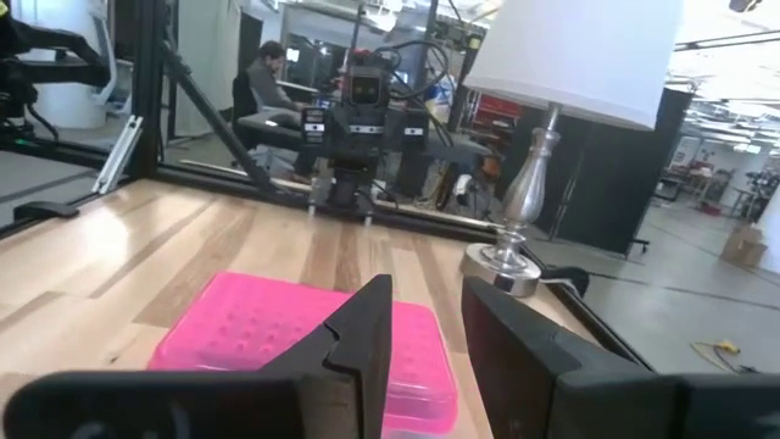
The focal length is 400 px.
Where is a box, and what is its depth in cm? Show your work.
Pixel: (746, 248)
Edge pixels: (736, 264), (755, 227)
Apparent span = sqrt((755 - 736)**2 + (264 - 227)**2) = 42 px
True span ~ 49.6 cm
Distance = focal length * true span / apparent span = 400 * 49.6 / 42 = 472.4 cm
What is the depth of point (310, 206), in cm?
74.6
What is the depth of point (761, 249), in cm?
448.9
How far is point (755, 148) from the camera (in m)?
4.57
